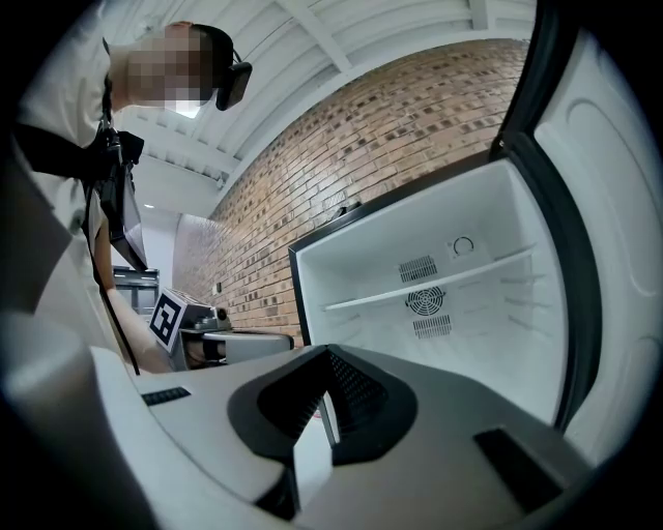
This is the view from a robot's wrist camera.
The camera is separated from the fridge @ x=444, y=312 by 30 cm.
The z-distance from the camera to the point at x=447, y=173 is 16 cm.
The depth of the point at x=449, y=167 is 16 cm.
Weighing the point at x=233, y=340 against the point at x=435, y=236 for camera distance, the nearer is the point at x=233, y=340.
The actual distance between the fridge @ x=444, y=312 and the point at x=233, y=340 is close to 41 cm.
